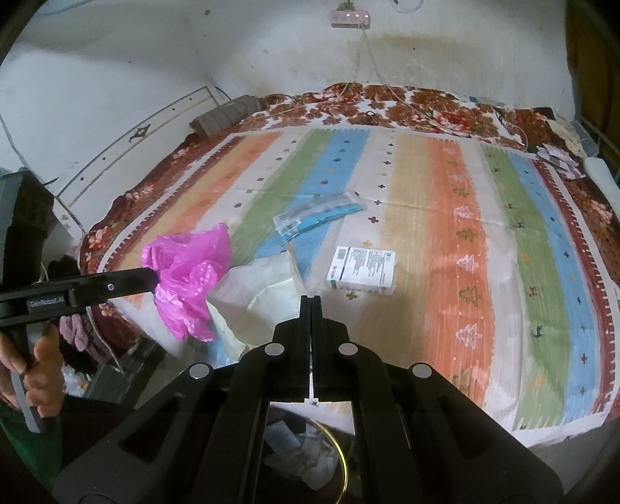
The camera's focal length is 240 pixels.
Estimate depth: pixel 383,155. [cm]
About 62.0 centimeters.

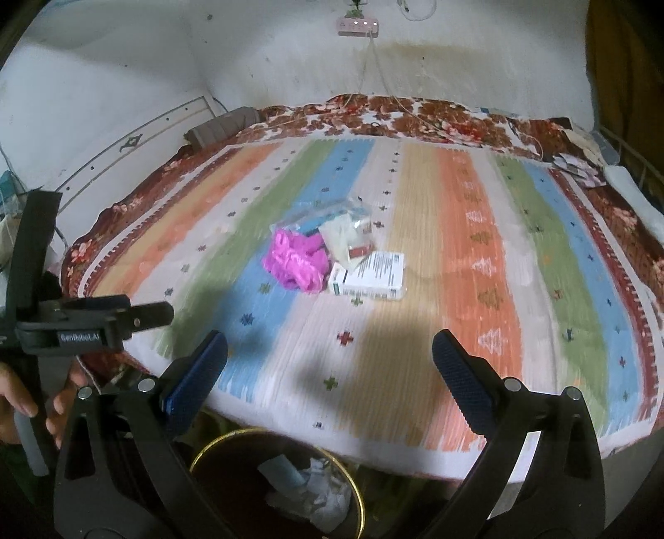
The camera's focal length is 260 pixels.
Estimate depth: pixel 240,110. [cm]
About 111.8 centimeters.

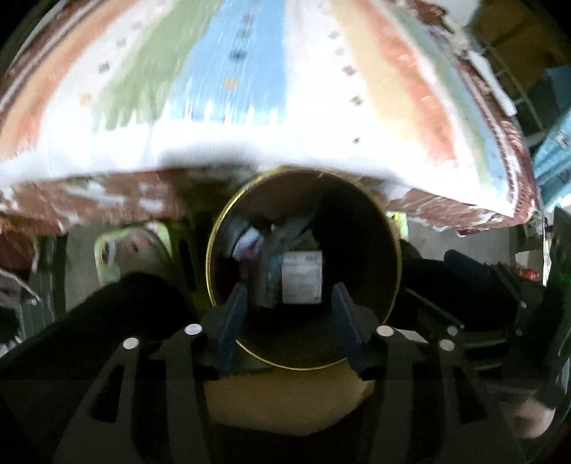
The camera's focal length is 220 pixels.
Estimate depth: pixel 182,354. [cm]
About 6.2 centimeters.

